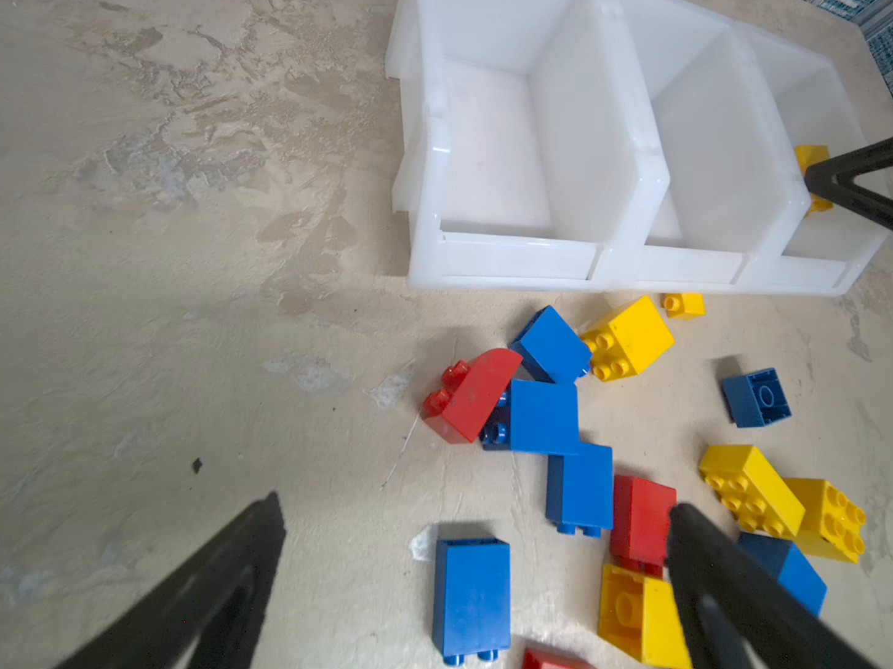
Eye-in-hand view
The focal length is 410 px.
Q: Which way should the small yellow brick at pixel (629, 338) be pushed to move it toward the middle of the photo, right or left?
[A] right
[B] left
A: [B]
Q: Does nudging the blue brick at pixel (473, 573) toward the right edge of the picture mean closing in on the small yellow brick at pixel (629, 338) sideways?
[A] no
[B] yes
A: [B]
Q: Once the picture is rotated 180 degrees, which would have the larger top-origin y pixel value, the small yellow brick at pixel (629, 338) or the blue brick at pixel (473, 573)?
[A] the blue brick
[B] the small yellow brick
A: [B]
